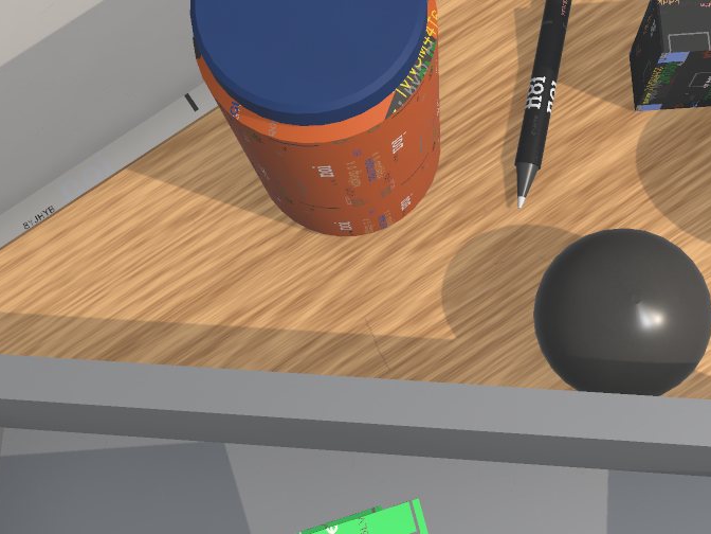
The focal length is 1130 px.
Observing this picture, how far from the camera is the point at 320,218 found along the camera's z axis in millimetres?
450

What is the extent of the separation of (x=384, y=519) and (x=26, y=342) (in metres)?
0.21

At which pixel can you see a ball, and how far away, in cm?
(623, 314), 39.9 cm

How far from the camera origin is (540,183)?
48.0 centimetres

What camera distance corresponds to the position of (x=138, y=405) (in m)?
0.30

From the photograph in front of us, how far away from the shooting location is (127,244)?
489 millimetres

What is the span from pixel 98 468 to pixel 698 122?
290 mm

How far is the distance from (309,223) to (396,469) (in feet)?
0.35

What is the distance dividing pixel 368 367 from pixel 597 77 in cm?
15.9

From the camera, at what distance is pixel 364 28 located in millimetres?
340

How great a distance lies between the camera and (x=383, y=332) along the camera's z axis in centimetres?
47.2

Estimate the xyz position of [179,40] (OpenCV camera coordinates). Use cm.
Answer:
(-17.9, -23.0, 115.2)

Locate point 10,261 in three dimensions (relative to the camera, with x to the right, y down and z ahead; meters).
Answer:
(-0.150, -0.003, 0.491)

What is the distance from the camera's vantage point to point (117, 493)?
1.520 feet

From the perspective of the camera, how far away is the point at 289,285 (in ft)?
1.57
